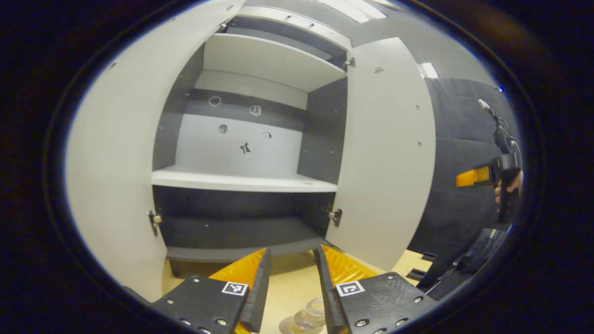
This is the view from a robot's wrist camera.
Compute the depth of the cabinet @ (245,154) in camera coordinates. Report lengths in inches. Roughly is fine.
24 inches.
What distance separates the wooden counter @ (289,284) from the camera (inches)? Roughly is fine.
12 inches.
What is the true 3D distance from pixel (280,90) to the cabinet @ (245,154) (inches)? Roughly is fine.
15 inches.
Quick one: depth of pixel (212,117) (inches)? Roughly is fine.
20 inches.
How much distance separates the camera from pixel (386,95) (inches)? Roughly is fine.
13 inches.
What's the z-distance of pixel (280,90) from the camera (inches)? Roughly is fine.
25 inches.
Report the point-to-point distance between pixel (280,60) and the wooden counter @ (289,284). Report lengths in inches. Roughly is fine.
32 inches.
